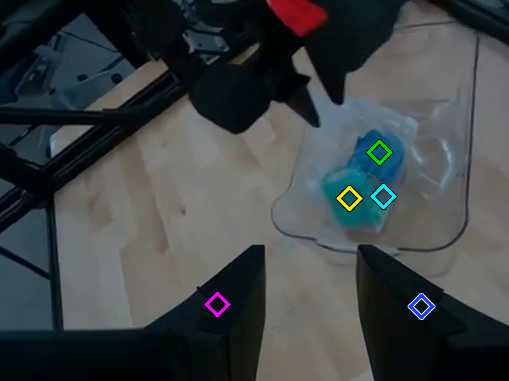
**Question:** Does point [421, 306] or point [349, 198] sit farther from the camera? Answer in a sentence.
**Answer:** Point [349, 198] is more distant.

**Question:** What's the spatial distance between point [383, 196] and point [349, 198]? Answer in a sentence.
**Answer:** The distance is about 4.5 cm.

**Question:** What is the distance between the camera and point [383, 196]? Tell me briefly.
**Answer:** Around 40.0 cm.

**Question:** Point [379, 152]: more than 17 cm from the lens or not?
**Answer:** yes

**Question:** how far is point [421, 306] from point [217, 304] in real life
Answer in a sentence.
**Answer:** They're about 3.8 cm apart.

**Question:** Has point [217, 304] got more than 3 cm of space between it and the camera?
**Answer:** yes

